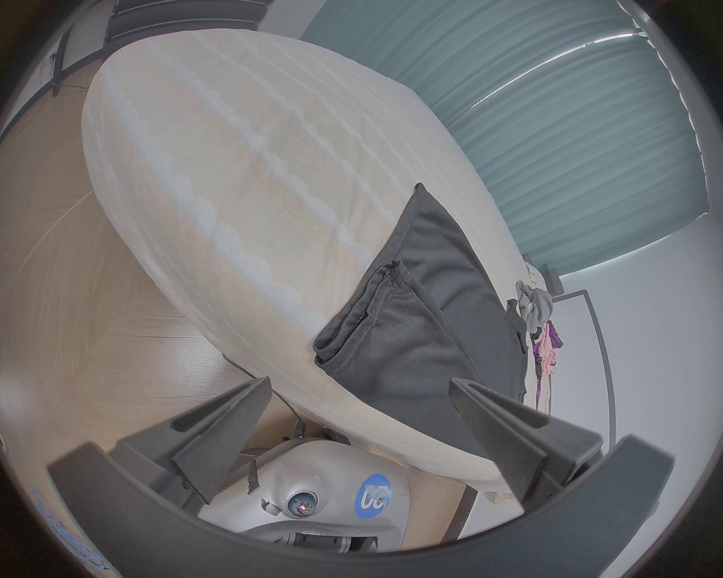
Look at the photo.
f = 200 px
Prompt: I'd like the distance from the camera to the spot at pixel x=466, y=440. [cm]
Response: 21.9 centimetres

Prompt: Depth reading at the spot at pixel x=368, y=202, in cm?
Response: 20.2 centimetres

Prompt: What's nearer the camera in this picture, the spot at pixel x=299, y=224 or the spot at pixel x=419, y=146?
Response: the spot at pixel x=299, y=224

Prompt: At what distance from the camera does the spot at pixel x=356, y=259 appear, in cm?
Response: 16.9 centimetres

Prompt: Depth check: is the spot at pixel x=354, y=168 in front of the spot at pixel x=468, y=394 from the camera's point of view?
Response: no

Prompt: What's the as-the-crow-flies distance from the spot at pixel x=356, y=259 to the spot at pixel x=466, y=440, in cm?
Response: 29.9 centimetres

